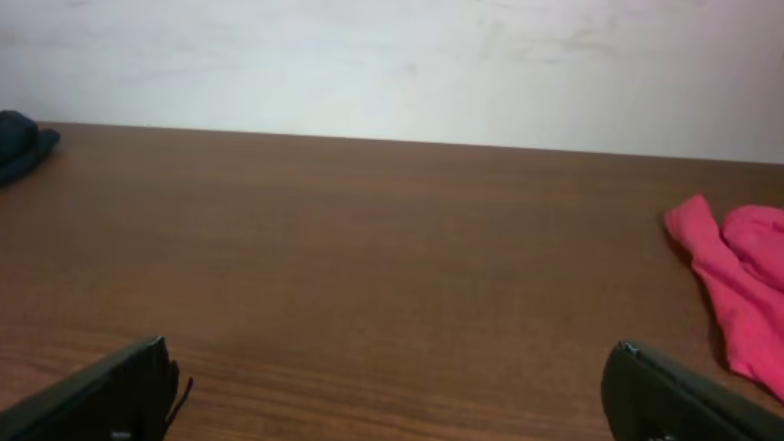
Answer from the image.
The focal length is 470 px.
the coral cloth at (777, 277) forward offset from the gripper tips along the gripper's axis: 22 cm
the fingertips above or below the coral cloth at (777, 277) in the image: below
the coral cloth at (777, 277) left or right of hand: right
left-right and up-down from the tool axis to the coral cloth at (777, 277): right: 30 cm, down: 14 cm
